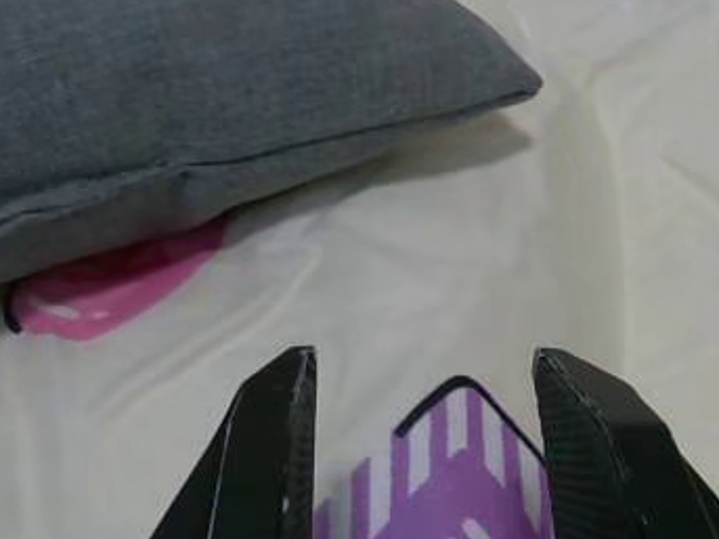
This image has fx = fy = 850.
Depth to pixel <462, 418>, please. 19 centimeters
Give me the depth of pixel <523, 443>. 19 centimeters
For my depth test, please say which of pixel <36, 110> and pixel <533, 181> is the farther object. pixel <533, 181>
